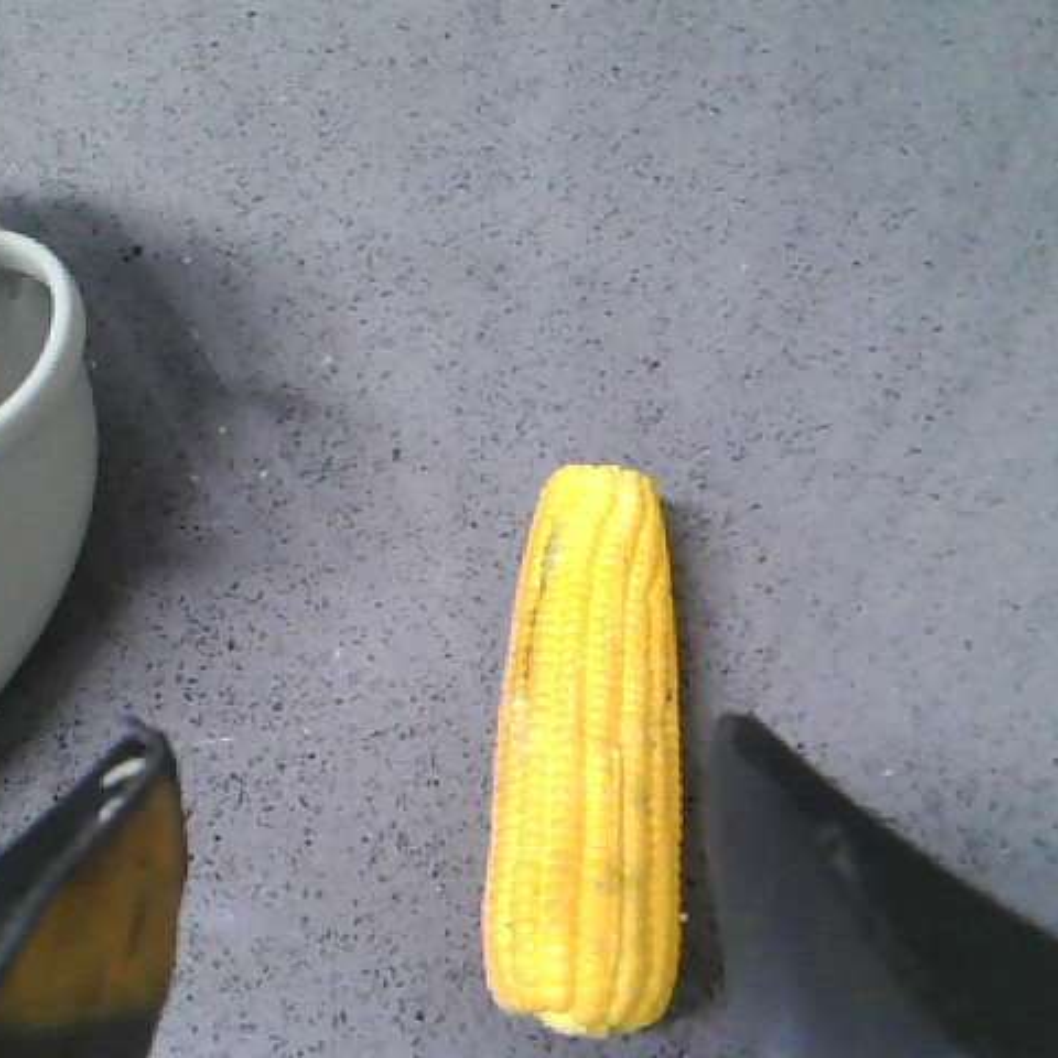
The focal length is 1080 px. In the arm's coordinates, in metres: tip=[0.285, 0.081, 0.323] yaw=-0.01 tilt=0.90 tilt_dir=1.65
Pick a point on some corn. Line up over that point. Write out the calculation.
Corn: pixel (583, 904)
Where the gripper would land: (528, 988)
Gap right in the image: about 0.015 m
Gap up in the image: about 0.017 m
Image right, in the arm's axes = (cos(yaw), sin(yaw)) = (cos(-0.01), sin(-0.01)) = (1.000, -0.010)
Image up, in the arm's axes = (-sin(yaw), cos(yaw)) = (0.010, 1.000)
Move = gap right * image right + gap up * image up = 0.015 * (1.000, -0.010) + 0.017 * (0.010, 1.000) = (0.015, 0.017) m
New position = tip + move = (0.285, 0.081) + (0.015, 0.017) = (0.300, 0.098) m
Distance to move = sqrt(0.015^2 + 0.017^2) = 0.023 m
Already lined up (within 0.02 m)? 0.023 >= 0.02, so no
